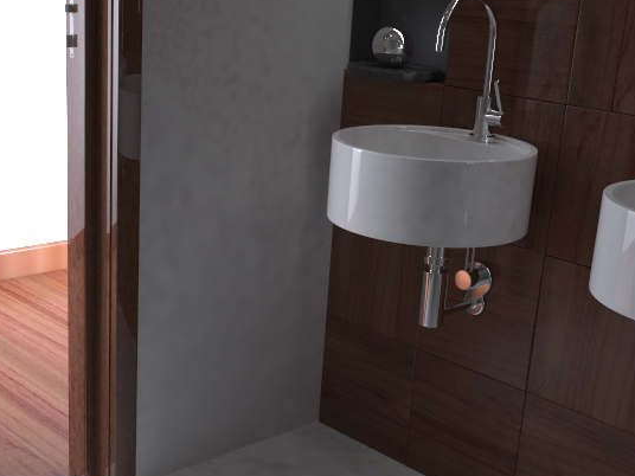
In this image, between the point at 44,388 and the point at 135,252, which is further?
the point at 44,388

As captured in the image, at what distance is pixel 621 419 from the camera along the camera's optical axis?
2187 millimetres

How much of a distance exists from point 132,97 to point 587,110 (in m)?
0.93

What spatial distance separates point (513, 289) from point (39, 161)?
7.07ft

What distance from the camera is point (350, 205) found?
2.08 metres

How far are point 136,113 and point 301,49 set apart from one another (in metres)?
0.48

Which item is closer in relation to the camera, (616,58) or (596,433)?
(616,58)

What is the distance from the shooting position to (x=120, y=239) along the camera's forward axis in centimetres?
225

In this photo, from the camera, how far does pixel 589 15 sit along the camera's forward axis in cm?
212

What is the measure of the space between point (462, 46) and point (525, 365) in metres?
0.71

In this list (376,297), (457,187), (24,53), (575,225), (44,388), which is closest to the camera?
(457,187)

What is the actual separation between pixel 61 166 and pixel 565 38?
230 centimetres

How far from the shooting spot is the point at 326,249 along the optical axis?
2.72 m

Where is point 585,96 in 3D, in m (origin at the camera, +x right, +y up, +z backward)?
(0.53, 0.28, -2.15)

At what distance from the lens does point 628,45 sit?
6.79 ft

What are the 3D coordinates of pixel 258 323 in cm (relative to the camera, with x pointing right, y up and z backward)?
(-15, -21, -261)

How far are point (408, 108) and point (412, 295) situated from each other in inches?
17.6

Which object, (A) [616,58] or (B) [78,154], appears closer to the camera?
(A) [616,58]

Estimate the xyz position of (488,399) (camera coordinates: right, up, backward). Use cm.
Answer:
(39, -37, -243)

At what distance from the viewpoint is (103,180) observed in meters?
2.24

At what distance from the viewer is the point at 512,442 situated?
239cm

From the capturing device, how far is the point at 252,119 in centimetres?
244

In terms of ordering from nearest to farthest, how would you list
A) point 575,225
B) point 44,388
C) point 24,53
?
point 575,225 → point 44,388 → point 24,53
